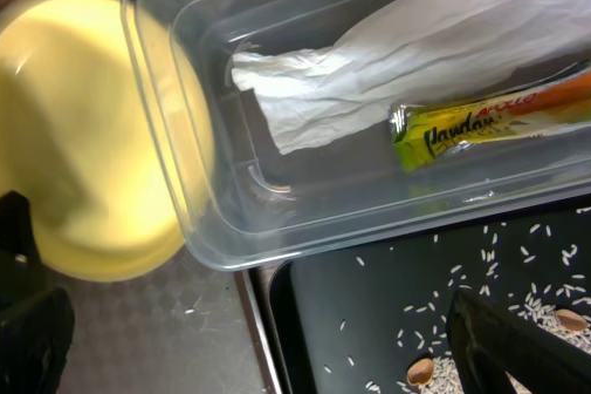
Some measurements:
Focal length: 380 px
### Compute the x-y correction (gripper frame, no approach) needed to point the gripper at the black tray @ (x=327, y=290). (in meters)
0.049 m right; 0.105 m down.

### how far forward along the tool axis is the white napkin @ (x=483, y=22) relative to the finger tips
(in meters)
Approximately 0.158 m.

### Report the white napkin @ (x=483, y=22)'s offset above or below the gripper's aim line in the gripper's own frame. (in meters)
0.064 m up.

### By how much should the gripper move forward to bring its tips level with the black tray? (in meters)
Approximately 0.135 m.

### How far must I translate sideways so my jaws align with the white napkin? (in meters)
0.127 m right.

